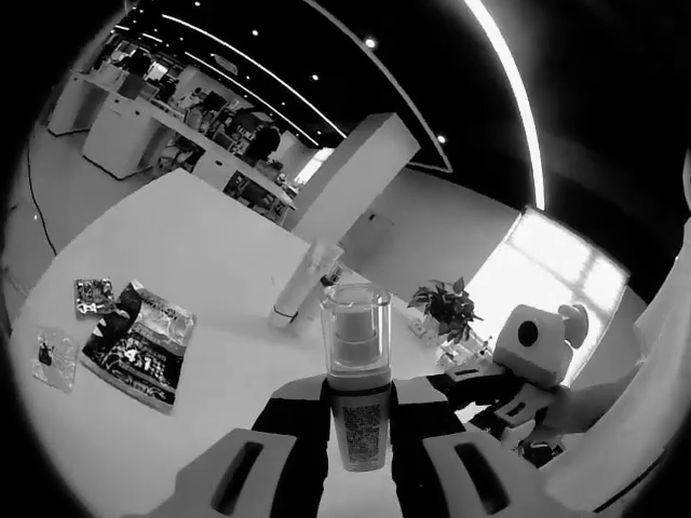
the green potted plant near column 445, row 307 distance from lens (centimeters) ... 108
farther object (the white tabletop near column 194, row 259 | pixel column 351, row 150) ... pixel column 351, row 150
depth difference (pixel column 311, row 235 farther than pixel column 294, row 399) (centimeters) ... 279
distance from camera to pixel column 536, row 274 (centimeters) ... 198
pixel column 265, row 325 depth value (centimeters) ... 38
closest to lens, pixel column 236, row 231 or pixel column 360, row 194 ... pixel column 236, row 231
